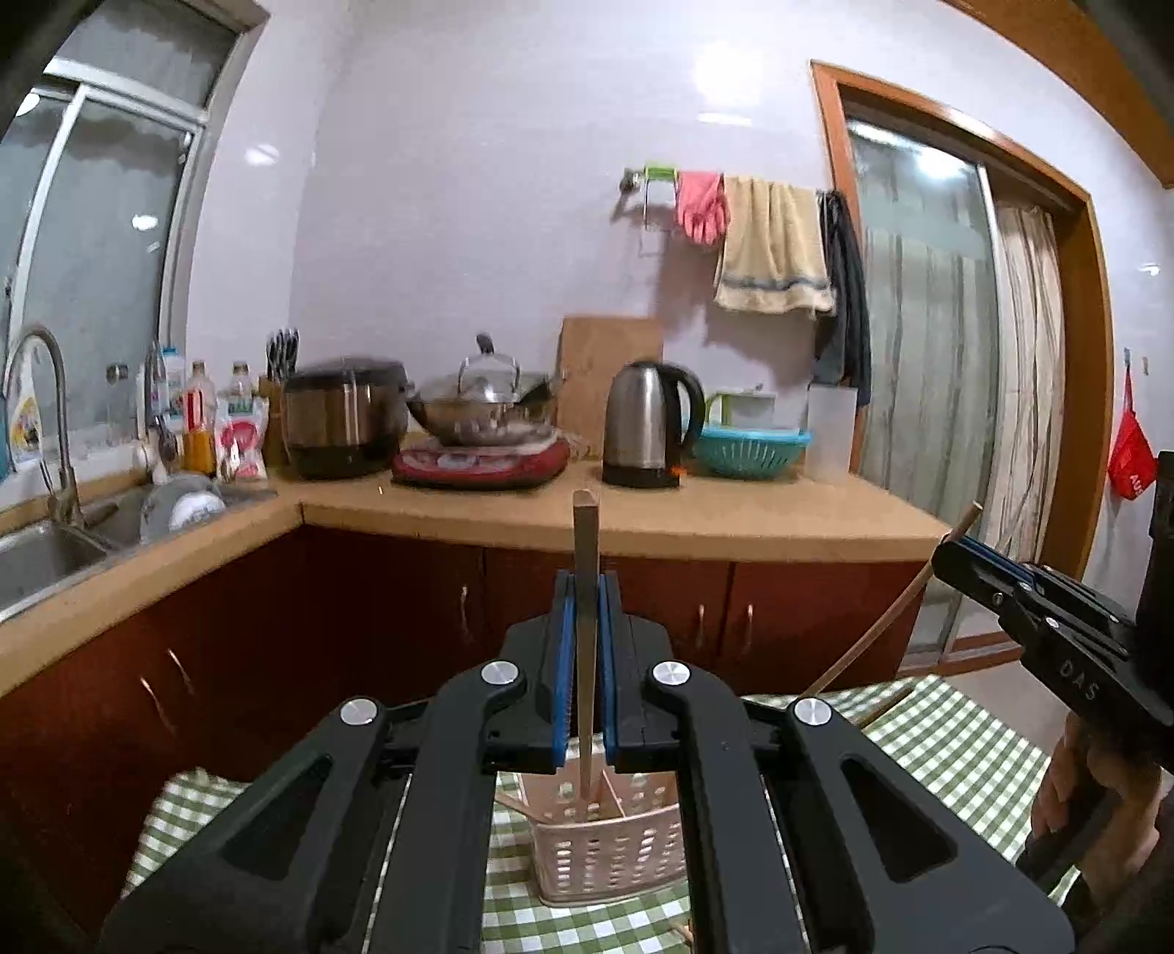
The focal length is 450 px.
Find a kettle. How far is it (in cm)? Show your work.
Position in the image: (646, 445)
Opposite edges: (605, 418), (699, 432)
Size in the image = sqrt((699 - 605)**2 + (432 - 418)**2) = 95 px
True size ~ 17.5 cm
Depth = focal length * true size / size in the image = 450 * 17.5 / 95 = 82.9 cm
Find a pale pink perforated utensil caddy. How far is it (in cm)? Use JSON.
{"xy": [609, 846], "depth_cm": 21.9}
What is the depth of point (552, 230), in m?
1.077
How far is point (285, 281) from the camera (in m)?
1.161
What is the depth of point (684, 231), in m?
0.917
